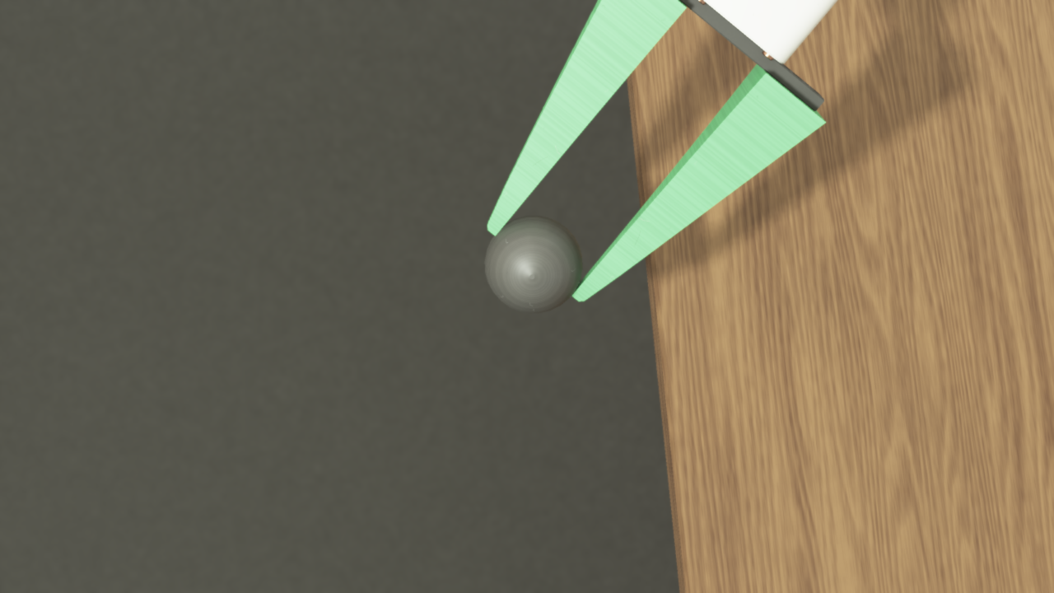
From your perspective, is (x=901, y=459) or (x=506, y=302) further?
(x=901, y=459)

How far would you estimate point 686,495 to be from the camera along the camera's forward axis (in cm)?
82.0

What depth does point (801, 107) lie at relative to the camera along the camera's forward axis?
66.2 cm

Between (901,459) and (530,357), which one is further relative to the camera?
(530,357)

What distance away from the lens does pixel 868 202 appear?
0.85m

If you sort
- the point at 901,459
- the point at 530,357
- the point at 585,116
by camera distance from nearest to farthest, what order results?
the point at 585,116 → the point at 901,459 → the point at 530,357

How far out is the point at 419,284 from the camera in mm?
1475

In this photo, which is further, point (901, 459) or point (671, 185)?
point (901, 459)

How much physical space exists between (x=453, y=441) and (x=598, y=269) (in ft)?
2.53

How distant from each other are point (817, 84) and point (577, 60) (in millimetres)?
233

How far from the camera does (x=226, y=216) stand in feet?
4.87

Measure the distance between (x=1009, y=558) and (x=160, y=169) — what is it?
35.49 inches

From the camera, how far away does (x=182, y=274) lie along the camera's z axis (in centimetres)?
147.4

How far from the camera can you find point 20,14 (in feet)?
4.99

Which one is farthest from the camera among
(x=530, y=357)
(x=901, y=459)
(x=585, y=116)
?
(x=530, y=357)

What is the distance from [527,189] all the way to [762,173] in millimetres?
204

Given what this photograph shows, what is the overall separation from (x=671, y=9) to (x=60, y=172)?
0.95 metres

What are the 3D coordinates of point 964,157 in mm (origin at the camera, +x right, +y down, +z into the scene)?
(218, -69, 856)

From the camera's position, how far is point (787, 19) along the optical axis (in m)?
0.66

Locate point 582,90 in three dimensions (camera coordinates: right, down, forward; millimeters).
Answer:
(22, -80, 671)

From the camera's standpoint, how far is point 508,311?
147.2 cm

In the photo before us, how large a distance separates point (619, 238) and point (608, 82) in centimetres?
6.4

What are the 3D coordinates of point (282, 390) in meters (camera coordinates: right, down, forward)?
(-0.207, 0.080, 1.455)
